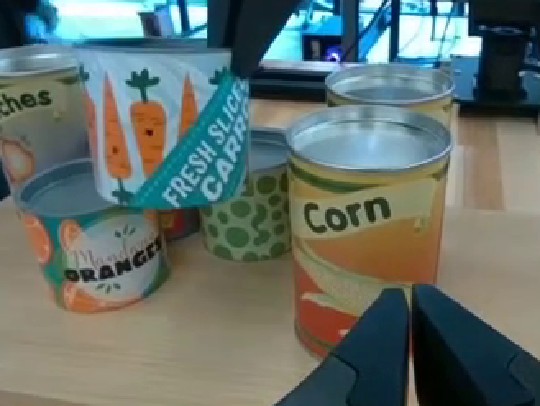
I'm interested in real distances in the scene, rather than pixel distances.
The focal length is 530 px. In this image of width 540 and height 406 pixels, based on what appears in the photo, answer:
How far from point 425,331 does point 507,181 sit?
1.425 ft

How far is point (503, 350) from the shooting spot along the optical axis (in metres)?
0.070

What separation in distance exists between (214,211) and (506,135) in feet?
1.308

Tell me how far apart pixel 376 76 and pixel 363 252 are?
12.4 cm

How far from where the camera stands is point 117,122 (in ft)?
0.646

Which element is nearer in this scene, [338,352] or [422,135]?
[338,352]

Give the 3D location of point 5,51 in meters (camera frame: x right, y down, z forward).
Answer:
(-0.158, -0.092, 0.355)

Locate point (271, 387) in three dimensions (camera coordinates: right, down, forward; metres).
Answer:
(0.001, 0.080, 0.231)

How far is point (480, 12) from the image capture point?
564 millimetres

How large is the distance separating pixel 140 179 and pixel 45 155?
0.496 ft

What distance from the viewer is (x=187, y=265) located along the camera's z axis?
314 mm

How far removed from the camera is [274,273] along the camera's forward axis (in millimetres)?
301

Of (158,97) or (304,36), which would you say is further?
(304,36)

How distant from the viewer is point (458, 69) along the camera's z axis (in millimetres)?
683

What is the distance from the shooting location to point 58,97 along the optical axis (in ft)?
1.050

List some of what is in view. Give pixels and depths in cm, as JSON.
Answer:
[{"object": "carrot can", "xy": [158, 130], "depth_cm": 19.4}, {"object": "corn can", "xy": [368, 227], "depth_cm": 19.5}]

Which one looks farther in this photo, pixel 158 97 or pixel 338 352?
pixel 158 97

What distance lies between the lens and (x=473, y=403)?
0.062 m
